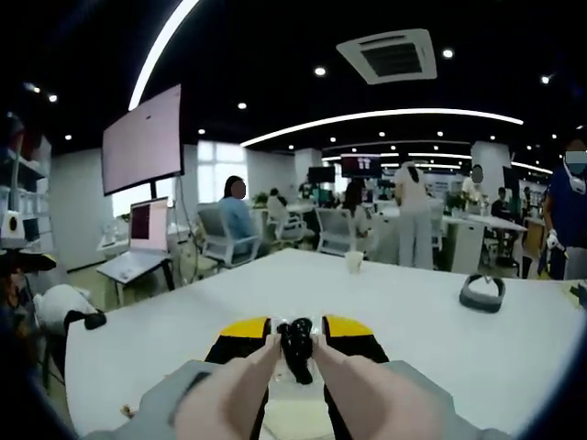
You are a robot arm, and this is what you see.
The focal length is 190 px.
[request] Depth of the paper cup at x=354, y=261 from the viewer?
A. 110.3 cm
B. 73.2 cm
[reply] B.
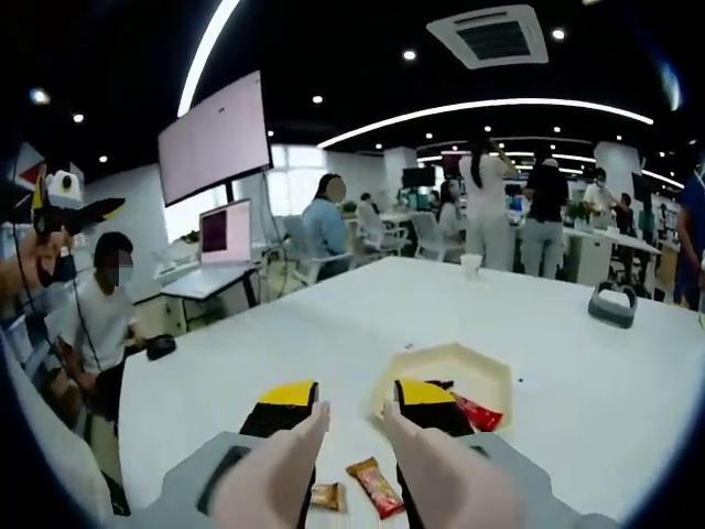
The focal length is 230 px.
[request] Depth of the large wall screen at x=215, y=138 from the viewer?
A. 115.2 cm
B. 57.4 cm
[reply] B.
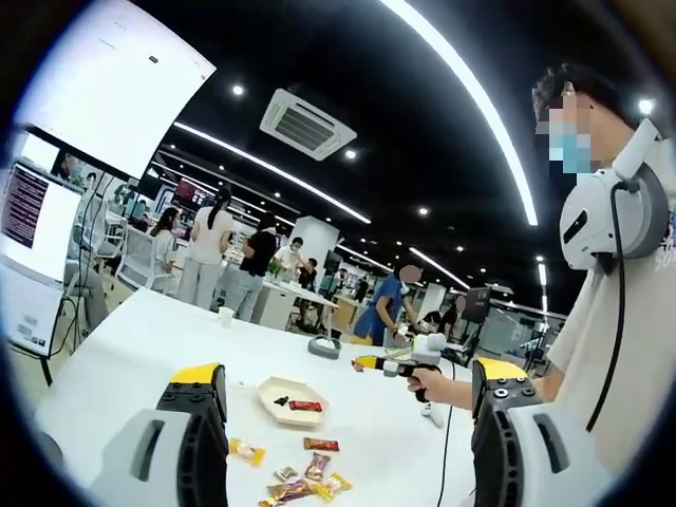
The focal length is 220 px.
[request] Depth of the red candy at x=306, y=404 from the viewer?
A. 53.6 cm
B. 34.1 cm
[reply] A.
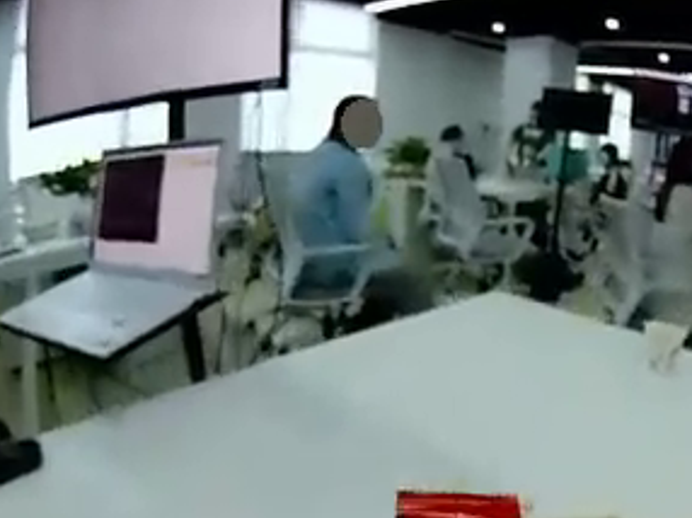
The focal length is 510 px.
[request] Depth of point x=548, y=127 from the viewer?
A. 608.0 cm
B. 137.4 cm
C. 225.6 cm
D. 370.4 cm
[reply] D.
